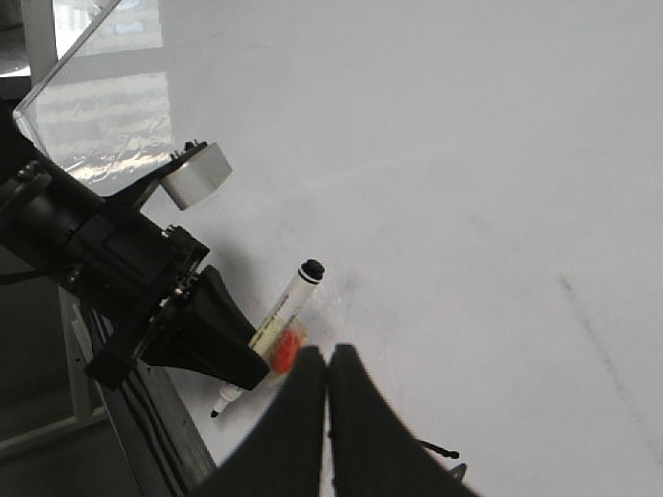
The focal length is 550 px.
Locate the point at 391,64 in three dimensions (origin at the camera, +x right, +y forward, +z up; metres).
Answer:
(0.051, 0.463, 0.156)

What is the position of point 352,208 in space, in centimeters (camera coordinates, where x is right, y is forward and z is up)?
(1.6, 42.6, 3.1)

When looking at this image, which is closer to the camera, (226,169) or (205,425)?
(226,169)

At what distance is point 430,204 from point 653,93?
0.501ft

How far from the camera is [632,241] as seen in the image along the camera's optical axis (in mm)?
315

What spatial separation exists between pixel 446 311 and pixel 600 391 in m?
0.10

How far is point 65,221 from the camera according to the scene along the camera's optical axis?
12.27 inches

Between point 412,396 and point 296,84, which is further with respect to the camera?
point 296,84

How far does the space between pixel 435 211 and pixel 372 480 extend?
1.090ft

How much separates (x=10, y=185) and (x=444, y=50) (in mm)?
324

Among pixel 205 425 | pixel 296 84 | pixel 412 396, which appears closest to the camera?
pixel 412 396

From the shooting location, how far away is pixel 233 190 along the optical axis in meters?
0.50

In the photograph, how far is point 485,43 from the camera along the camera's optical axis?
41.9 centimetres

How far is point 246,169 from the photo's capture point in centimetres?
50.5

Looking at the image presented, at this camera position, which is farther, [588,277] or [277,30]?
[277,30]

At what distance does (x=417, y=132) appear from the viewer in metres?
0.42

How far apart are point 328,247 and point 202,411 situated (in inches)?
6.14

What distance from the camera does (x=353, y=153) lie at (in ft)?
1.47

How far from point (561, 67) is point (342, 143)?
17.3cm

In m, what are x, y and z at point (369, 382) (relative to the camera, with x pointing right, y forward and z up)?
(0.006, 0.092, -0.022)

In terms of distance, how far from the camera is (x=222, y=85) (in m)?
0.57

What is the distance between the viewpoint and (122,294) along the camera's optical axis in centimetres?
31.8

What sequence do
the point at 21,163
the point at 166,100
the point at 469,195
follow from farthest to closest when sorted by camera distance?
the point at 166,100
the point at 469,195
the point at 21,163
